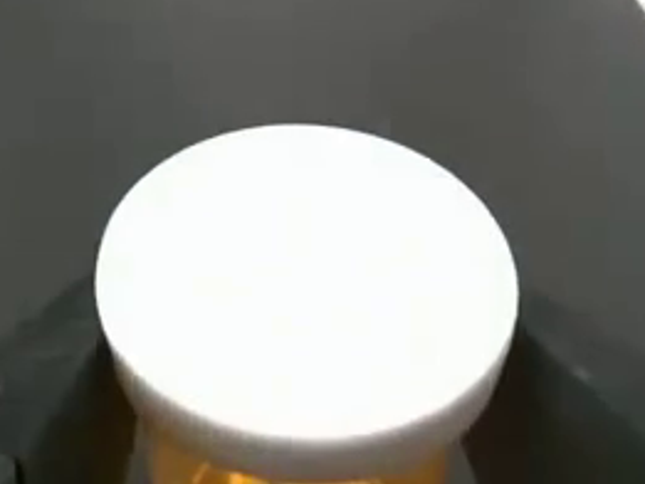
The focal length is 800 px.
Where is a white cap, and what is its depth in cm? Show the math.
Pixel: (307, 287)
Edges: (97, 303), (515, 303)
Apparent span = 515 - 97 = 418 px
Physical span ≈ 4.2 cm
Distance = focal length · physical span / apparent span = 800 · 4.2 / 418 = 8.0 cm
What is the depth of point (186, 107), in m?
0.22
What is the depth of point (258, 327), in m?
0.08
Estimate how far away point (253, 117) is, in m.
0.22
